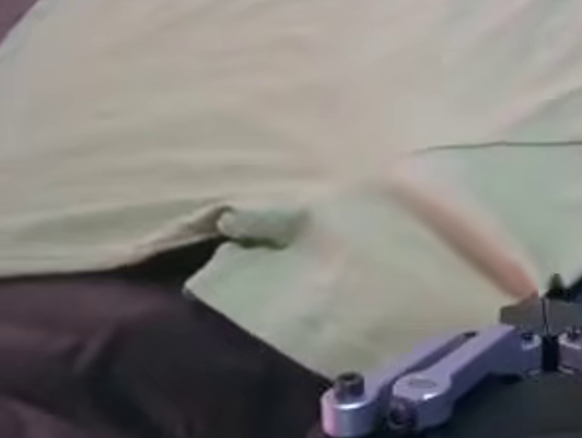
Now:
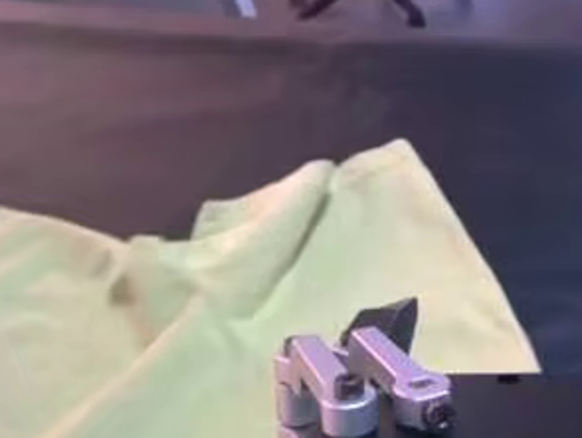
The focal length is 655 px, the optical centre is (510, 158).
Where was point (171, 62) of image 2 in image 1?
out of view
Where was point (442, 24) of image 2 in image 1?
out of view
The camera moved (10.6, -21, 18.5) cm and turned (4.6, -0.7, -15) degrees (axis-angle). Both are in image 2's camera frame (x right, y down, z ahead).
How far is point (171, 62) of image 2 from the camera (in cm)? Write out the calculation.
In image 1: out of view, so can't triangulate
Estimated depth ~ 48.7 cm
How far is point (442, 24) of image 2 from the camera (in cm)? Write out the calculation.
In image 1: out of view, so can't triangulate
Estimated depth ~ 211.0 cm
